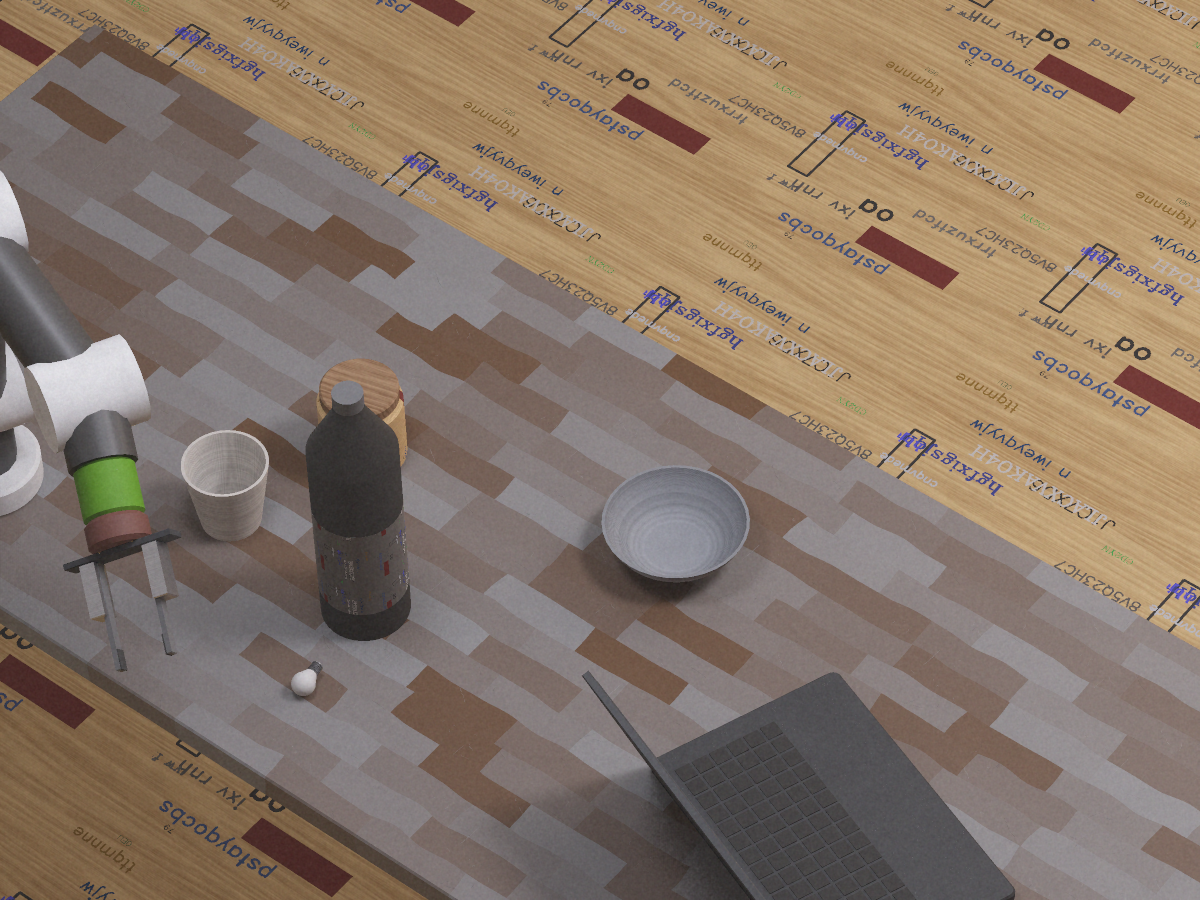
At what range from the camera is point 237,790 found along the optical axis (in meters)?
5.392

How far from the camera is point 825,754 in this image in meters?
4.494

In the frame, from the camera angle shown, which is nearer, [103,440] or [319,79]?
[103,440]

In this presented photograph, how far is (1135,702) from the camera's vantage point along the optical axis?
14.905 ft

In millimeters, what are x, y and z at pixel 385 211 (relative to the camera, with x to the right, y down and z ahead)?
(-225, -250, 4992)

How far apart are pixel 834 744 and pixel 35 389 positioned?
826 mm

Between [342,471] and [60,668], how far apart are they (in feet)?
3.845

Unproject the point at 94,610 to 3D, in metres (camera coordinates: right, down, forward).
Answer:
(-0.456, 0.145, 4.293)

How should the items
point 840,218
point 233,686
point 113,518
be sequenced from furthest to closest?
point 840,218 → point 233,686 → point 113,518

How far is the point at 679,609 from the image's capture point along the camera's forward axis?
4.629m

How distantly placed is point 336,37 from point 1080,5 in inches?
38.23

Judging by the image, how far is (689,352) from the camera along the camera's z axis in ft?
19.102

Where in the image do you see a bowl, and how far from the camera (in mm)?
(675,523), 4696 mm

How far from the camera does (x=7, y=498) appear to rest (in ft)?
15.436

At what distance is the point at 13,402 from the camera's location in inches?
182.56

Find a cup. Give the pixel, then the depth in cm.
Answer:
(227, 482), 472.2 cm

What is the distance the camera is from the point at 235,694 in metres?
4.570

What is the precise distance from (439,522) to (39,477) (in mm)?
402

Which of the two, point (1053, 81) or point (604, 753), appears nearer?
point (604, 753)
